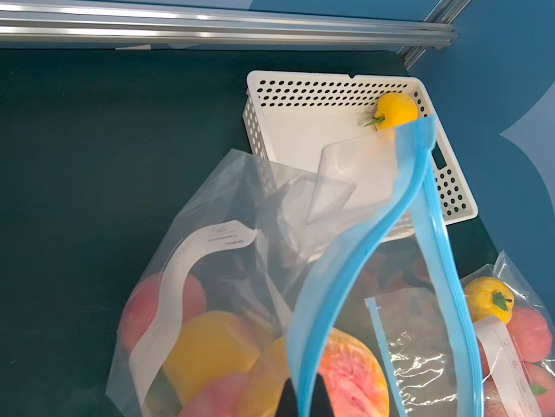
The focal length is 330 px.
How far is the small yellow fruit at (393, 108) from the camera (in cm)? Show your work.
Actual size ≈ 7.0 cm
Opposite edges: (374, 115), (415, 102)
Size in pixels = √((415 − 374)² + (115 − 102)²) = 43 px
Depth = focal length × actual size / size in pixels = 330 × 7.0 / 43 = 53.7 cm
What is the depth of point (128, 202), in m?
0.393
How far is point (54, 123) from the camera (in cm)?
38.9
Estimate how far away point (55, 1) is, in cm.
36.6
